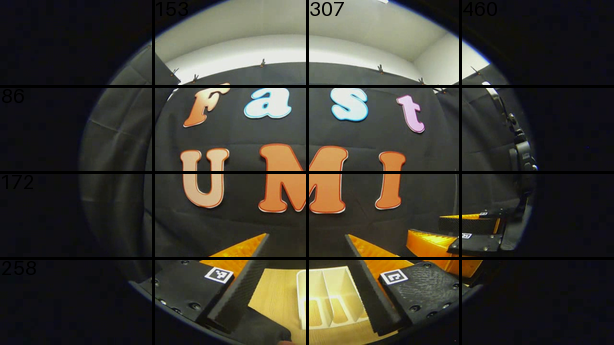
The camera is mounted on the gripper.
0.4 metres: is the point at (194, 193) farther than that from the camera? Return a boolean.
true
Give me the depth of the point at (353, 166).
0.660 metres
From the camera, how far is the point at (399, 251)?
0.677 metres
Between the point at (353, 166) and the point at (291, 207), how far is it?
0.342 metres
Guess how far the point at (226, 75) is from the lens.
0.665 metres
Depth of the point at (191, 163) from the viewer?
0.628 metres
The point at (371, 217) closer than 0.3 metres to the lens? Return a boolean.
false
